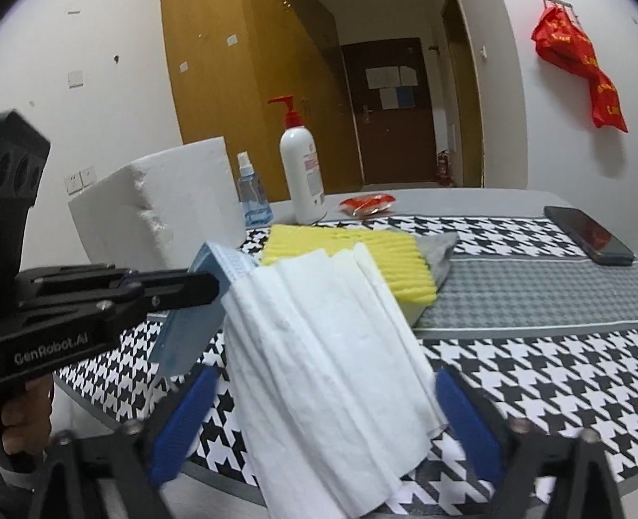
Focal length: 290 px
Question: Distance of pixel column 551, row 403 from the lens?
A: 56.1 centimetres
B: 10.4 centimetres
C: 18.2 centimetres
D: 32.0 centimetres
Answer: B

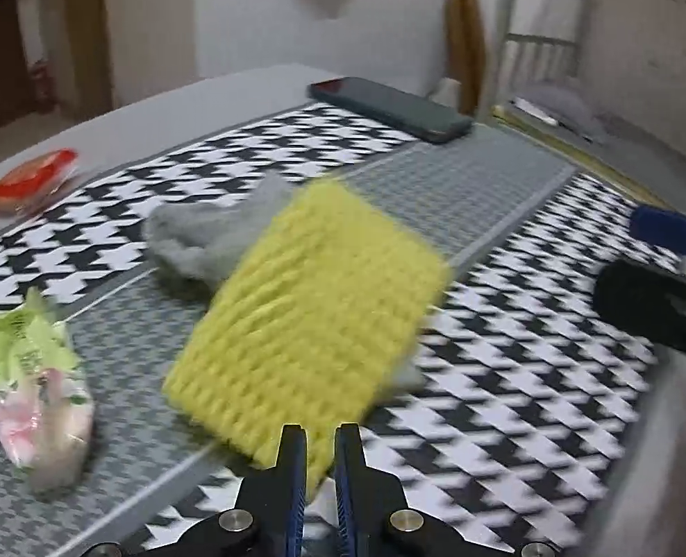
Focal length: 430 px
Question: Distance of pixel column 646, row 506 from the lens?
A: 67.6 centimetres
B: 38.9 centimetres
C: 22.4 centimetres
D: 12.9 centimetres
Answer: D

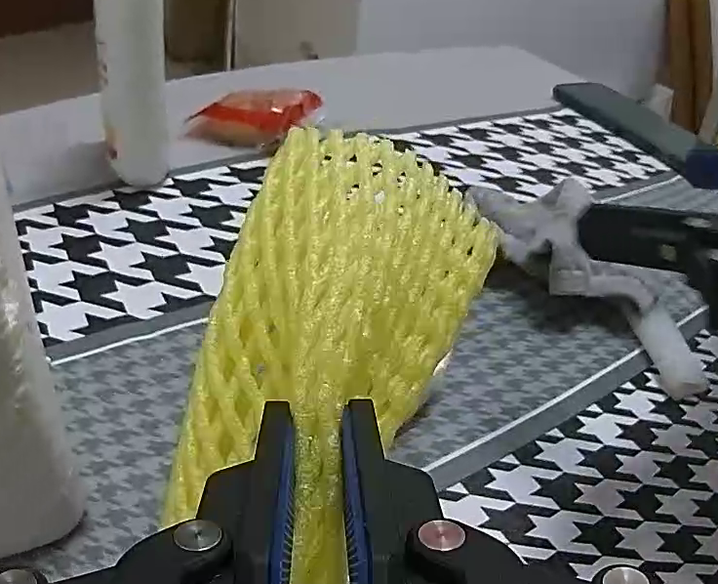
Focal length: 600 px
Question: Distance of pixel column 136, row 144 from the lens?
A: 31.0 centimetres
B: 61.9 centimetres
Answer: A

